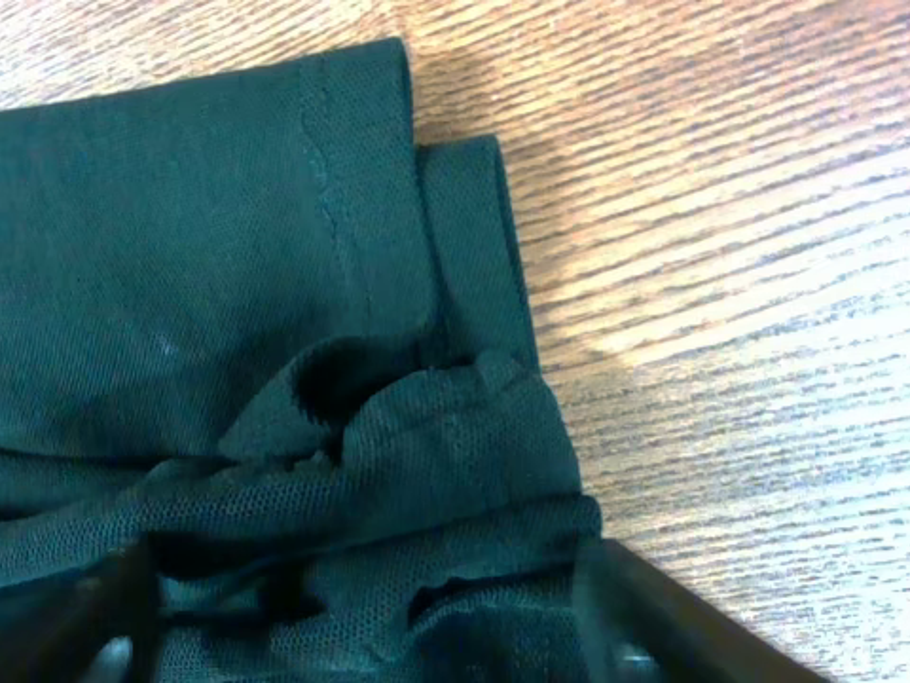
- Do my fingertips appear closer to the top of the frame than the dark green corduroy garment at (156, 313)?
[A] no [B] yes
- [A]
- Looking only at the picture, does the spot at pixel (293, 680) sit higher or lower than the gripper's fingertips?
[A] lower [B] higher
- [A]
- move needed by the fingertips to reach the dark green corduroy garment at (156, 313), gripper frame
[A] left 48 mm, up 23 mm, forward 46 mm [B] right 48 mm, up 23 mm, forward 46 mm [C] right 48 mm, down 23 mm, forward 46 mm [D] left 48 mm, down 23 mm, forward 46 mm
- [A]
